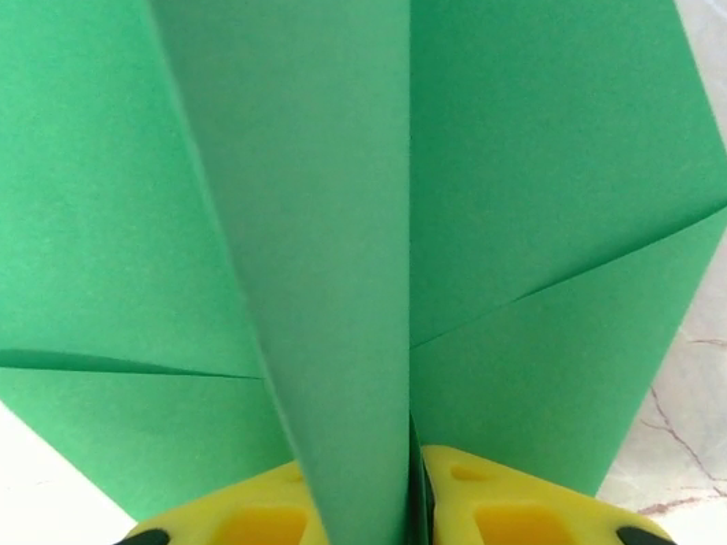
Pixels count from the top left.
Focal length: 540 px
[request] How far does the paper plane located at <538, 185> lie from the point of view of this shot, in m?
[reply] The distance from the camera to the paper plane located at <538, 185> is 0.072 meters.
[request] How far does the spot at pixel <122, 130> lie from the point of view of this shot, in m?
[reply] The distance from the camera to the spot at pixel <122, 130> is 0.072 meters.
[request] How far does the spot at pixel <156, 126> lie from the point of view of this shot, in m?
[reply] The distance from the camera to the spot at pixel <156, 126> is 0.072 meters.
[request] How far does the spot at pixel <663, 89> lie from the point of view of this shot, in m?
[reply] The distance from the camera to the spot at pixel <663, 89> is 0.066 meters.
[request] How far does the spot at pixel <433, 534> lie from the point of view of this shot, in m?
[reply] The distance from the camera to the spot at pixel <433, 534> is 0.066 meters.
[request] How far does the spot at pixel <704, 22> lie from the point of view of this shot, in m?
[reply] The distance from the camera to the spot at pixel <704, 22> is 0.066 meters.
